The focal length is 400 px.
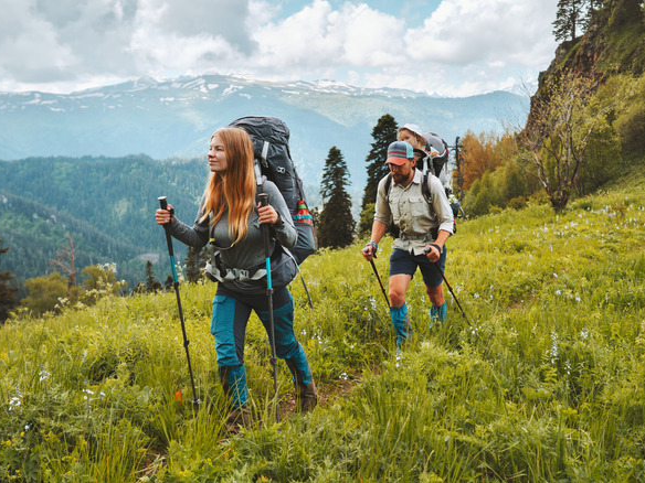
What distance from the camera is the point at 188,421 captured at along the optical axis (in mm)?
3075

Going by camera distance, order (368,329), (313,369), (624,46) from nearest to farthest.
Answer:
(313,369)
(368,329)
(624,46)

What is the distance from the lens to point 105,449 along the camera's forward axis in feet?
8.87

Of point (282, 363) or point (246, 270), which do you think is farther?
point (282, 363)

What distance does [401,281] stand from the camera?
522cm

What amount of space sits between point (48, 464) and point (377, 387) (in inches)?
103

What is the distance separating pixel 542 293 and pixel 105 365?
270 inches

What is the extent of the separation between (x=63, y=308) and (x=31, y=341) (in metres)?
2.65

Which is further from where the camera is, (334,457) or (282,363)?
(282,363)

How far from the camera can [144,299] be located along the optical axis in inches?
303

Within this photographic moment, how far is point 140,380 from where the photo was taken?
3.98 metres

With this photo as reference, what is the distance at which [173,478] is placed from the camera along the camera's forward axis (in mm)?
2432

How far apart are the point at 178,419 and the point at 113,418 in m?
0.56

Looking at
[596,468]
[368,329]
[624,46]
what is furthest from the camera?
[624,46]

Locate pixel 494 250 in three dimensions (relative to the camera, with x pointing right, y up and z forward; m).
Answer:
(4.77, -0.27, 11.78)

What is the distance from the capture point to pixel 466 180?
74.0m

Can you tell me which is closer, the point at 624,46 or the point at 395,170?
the point at 395,170

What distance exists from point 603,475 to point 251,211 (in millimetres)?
3062

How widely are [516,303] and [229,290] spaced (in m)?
5.98

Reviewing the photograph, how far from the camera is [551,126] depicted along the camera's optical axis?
822 inches

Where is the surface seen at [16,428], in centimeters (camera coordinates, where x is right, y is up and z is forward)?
(-242, -148, 287)

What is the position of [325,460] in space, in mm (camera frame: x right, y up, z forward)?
(7, -1424, 2585)

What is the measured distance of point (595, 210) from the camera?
17.6 metres
